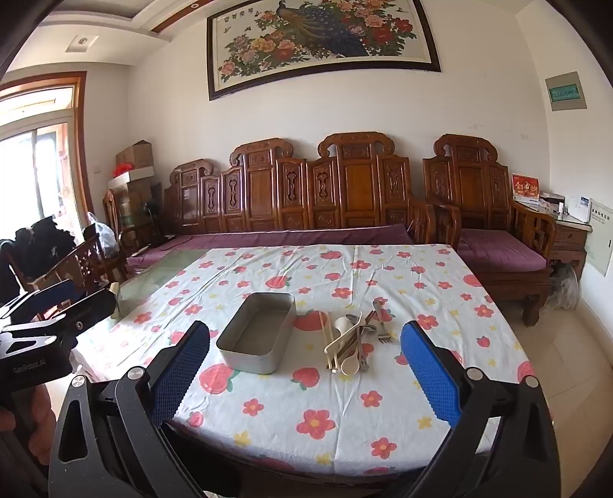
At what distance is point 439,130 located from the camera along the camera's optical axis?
1251mm

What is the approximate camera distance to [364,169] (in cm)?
144.8

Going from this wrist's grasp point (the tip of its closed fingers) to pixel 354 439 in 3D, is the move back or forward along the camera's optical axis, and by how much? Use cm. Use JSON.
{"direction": "forward", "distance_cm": 13.3}

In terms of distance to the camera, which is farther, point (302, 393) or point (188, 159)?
point (188, 159)

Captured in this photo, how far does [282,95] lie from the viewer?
142.8 cm

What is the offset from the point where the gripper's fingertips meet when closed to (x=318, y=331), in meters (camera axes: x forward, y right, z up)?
(0.372, 0.028, -0.124)

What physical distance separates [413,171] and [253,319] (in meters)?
1.431

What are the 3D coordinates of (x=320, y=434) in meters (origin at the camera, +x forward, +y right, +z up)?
(0.278, 0.023, -0.260)

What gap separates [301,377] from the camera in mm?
389

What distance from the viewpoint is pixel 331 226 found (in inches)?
62.27

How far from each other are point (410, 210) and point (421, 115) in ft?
2.283

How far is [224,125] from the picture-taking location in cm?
161.5

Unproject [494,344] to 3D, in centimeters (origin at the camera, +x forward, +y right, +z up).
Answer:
(35.2, 39.9, -18.2)

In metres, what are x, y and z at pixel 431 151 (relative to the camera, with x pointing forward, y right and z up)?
(1.331, 0.863, 0.731)

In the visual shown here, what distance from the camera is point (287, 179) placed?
1.600 meters

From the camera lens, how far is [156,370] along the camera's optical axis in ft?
0.230

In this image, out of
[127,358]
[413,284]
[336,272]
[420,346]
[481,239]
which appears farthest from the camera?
[481,239]

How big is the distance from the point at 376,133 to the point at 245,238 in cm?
113.2

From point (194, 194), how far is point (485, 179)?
229.0cm

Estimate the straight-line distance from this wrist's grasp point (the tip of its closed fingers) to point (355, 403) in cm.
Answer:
28.6

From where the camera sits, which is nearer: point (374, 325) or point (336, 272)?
point (374, 325)

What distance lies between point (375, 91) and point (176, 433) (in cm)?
189.7

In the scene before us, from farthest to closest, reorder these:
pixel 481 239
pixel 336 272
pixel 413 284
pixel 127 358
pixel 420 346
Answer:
pixel 481 239 > pixel 336 272 > pixel 413 284 > pixel 127 358 > pixel 420 346

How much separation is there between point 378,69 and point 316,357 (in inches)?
68.99

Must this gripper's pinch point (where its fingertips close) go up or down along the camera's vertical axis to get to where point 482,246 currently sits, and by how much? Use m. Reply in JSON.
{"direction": "up", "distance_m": 0.101}

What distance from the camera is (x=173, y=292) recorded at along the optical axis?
28.62 inches

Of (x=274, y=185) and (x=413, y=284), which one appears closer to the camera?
(x=413, y=284)
